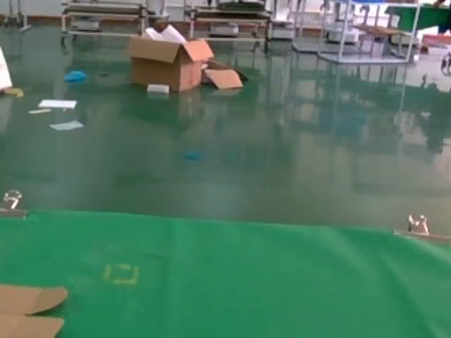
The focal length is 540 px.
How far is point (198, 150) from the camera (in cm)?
342.0
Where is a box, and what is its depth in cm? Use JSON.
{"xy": [160, 63], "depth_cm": 428.0}
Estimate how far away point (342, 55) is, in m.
6.397
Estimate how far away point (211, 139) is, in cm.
362.6
